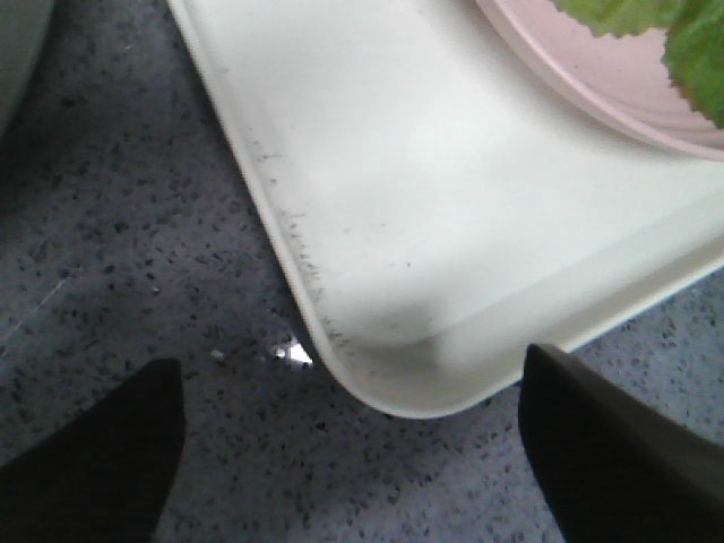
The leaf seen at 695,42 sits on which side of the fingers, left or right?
Right for the leaf seen at 695,42.

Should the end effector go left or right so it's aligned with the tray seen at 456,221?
Right.

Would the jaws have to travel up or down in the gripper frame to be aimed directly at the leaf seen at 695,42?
Move the gripper up.

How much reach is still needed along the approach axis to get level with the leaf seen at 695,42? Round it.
It's 9 cm.

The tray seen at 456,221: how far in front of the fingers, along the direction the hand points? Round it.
6 cm or so.

